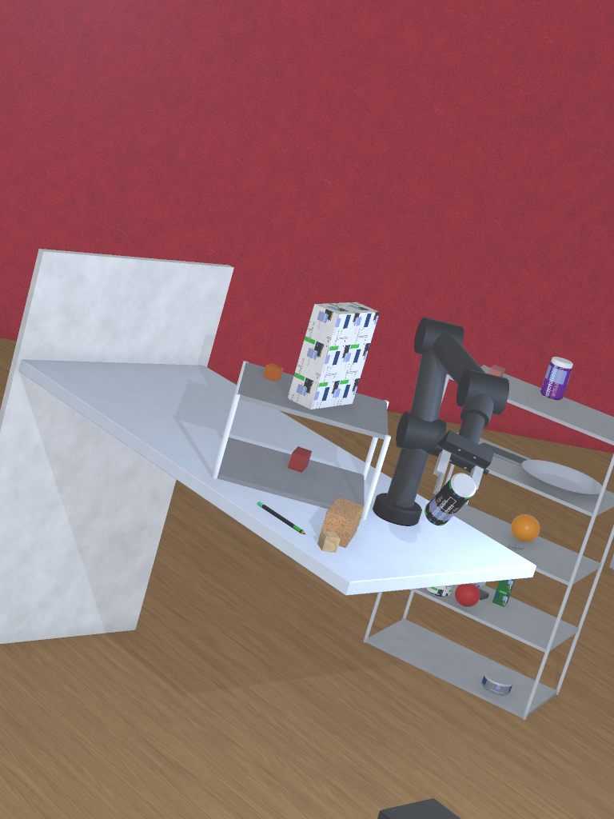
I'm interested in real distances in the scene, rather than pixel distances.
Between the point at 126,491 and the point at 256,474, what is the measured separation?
83.1cm

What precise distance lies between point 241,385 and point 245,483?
0.684 feet

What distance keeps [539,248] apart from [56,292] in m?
3.77

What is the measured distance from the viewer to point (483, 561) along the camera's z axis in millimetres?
3619

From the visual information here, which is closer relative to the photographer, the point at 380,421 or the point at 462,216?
the point at 380,421

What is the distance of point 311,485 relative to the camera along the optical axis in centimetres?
375.3

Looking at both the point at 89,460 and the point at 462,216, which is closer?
the point at 89,460

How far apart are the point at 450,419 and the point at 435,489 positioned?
13.993 ft

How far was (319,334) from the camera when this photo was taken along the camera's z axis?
142.31 inches

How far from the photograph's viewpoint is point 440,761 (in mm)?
4441

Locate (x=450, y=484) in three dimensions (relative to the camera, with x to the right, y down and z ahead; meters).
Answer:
(0.275, 0.143, 3.326)

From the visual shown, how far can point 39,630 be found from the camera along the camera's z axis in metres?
4.45

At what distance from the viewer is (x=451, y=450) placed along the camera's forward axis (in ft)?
11.26

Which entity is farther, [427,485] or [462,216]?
[462,216]

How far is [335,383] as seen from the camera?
3.68 m

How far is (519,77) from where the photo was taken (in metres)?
7.17

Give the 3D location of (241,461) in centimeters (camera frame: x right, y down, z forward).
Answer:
(-14.2, 11.2, 377.7)
